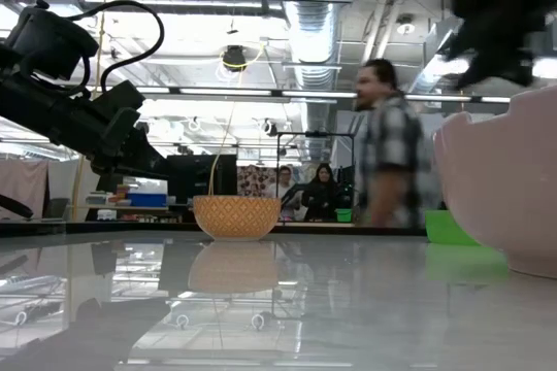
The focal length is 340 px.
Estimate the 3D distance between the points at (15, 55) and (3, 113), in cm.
7.5
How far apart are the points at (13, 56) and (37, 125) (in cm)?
8.8
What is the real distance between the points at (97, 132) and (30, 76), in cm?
12.2
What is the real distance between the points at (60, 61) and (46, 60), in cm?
1.2
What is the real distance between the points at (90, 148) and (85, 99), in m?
0.061
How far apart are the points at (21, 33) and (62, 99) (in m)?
0.089
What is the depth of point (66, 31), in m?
0.392
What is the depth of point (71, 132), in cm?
40.2
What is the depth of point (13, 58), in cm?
39.6
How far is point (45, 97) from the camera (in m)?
0.388
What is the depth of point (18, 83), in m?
0.374
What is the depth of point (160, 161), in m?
0.455
